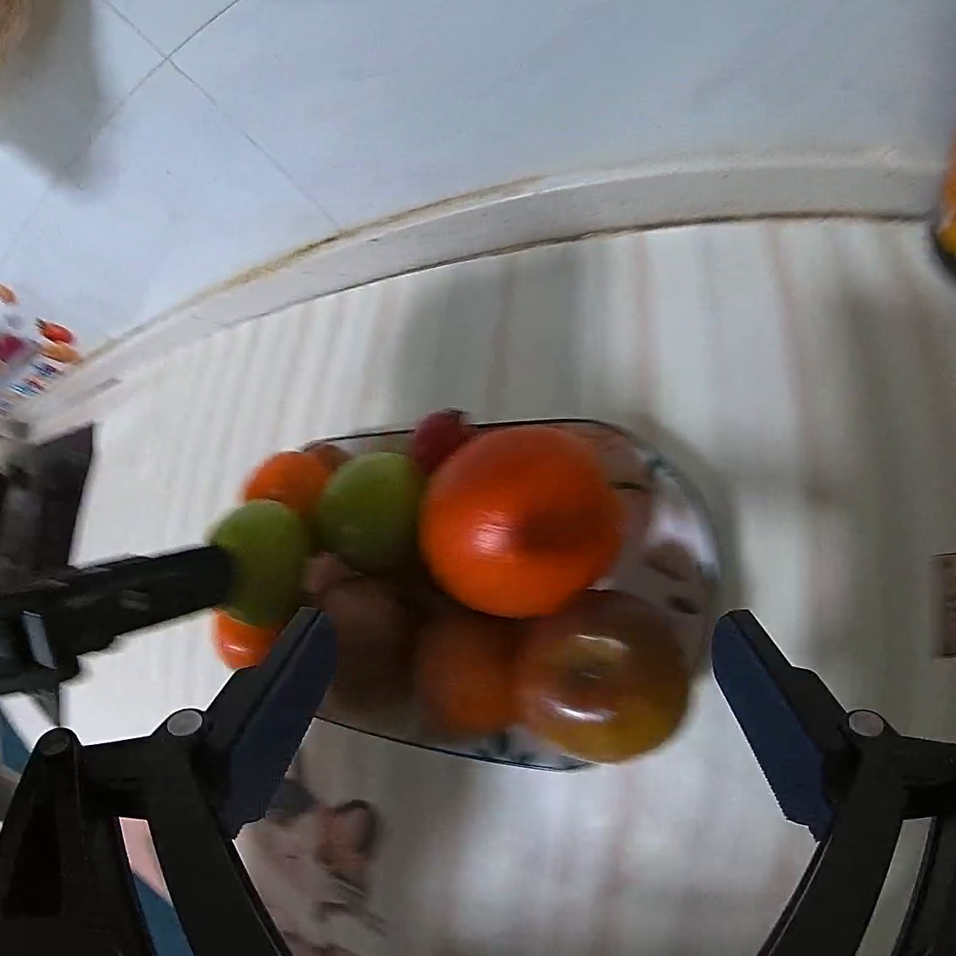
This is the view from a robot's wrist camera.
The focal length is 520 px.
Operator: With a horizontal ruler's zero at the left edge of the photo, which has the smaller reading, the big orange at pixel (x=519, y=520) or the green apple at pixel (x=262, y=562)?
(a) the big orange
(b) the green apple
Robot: b
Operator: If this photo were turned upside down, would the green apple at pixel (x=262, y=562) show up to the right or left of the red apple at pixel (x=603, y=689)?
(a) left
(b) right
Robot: b
